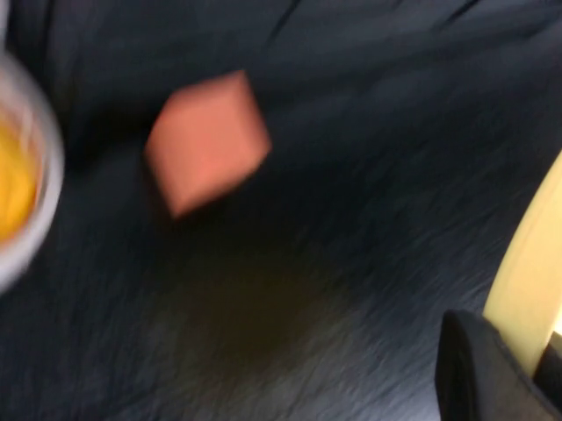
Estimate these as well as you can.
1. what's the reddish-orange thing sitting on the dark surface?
it looks like a small cube or block.
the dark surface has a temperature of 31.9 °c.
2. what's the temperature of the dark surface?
the dark surface is at 31.9 °c.
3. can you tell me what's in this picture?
a blurry view of a dark surface with a reddish-orange block, part of a white round item with something yellow-orange inside at the left, and a pale yellow curved object by the dark gripper at the right.
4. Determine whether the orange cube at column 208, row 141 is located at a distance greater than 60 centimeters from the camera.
no
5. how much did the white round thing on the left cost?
can't tell from the photo.
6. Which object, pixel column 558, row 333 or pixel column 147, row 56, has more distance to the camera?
pixel column 147, row 56
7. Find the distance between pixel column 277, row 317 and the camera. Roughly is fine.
30 centimeters
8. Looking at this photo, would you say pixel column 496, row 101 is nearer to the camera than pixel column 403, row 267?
no
